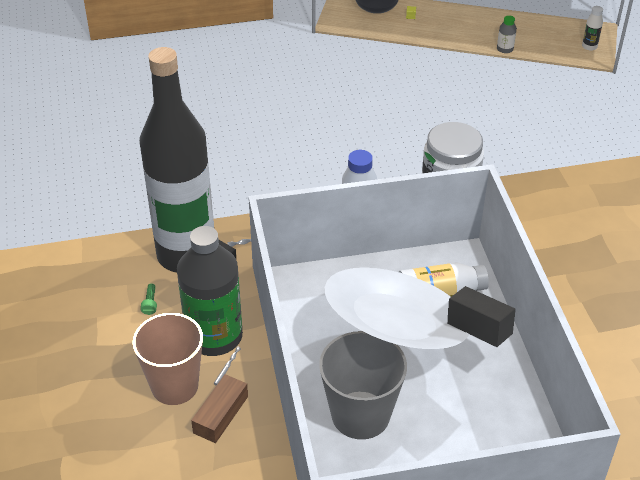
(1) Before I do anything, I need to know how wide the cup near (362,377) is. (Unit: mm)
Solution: 86 millimetres
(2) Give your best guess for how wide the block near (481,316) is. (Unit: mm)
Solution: 44 millimetres
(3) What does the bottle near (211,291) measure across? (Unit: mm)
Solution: 65 millimetres
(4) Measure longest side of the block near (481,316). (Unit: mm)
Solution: 74 millimetres
